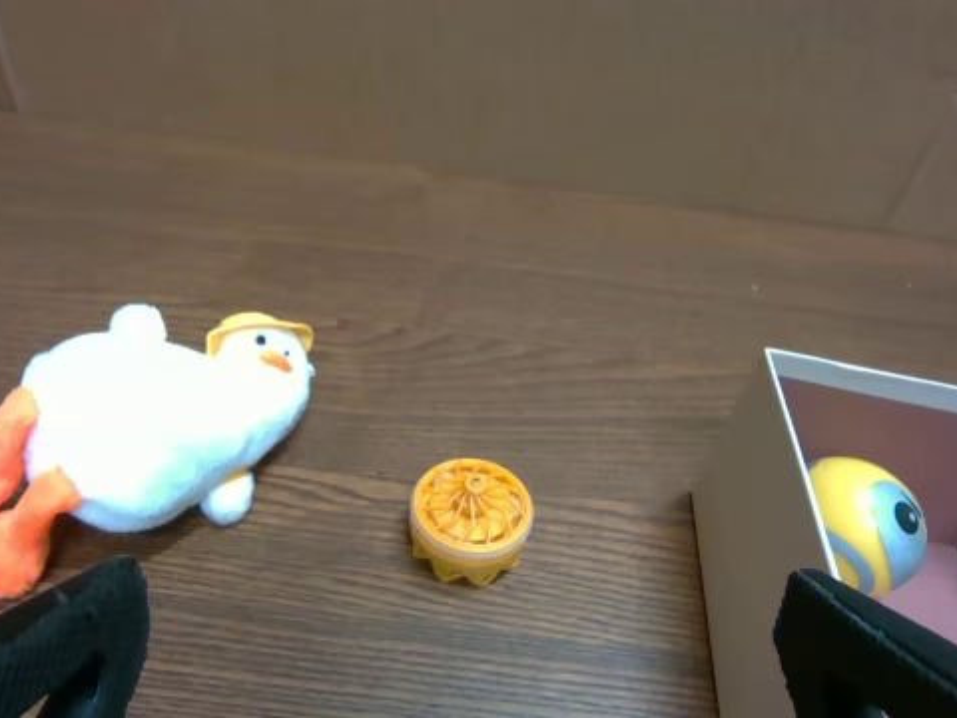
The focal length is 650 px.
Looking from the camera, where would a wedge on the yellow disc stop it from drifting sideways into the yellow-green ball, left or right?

right

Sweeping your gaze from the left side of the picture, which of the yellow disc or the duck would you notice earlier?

the duck

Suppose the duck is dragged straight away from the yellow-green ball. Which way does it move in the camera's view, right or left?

left

